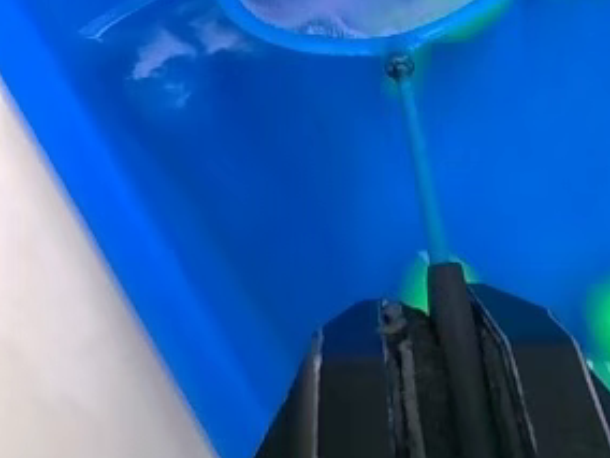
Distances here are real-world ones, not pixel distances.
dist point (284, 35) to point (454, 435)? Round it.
Roughly 11 centimeters in a straight line.
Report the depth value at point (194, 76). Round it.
Approximately 21 centimeters.
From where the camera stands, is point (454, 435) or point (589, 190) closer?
Point (454, 435) is the nearer one.
